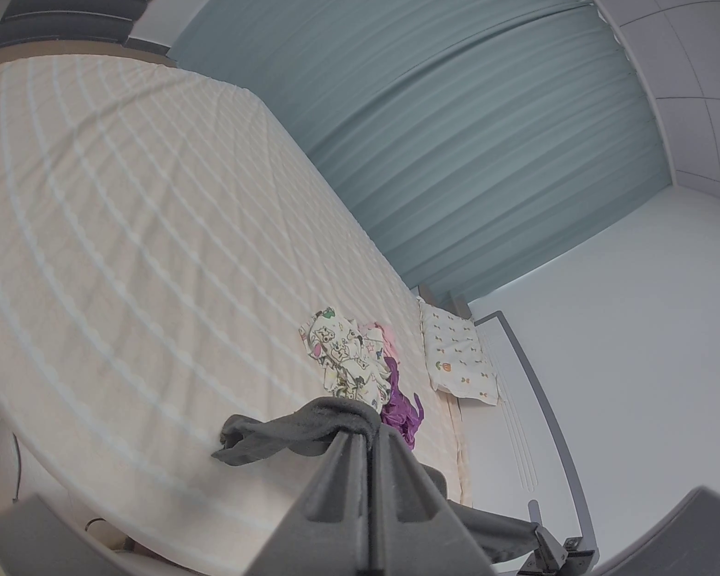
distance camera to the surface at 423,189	1.53 meters
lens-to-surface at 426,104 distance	1.27 meters
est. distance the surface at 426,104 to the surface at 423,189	0.56 meters
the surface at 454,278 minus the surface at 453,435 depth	0.86 meters
